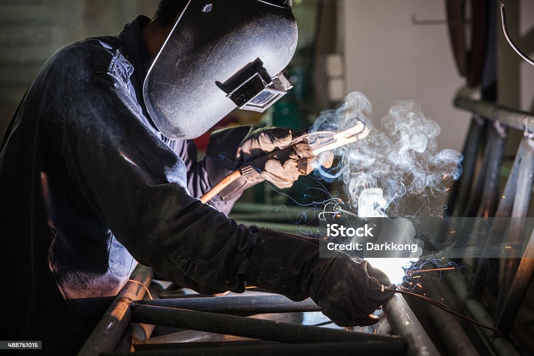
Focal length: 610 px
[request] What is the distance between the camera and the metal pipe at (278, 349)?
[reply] ~44.9 inches.
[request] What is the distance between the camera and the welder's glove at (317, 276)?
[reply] ~45.4 inches.
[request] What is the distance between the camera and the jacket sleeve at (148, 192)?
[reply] ~46.2 inches.
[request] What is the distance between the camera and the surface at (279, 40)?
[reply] ~57.0 inches.
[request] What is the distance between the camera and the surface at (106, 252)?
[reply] ~54.5 inches.
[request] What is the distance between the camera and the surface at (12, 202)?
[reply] ~53.4 inches.
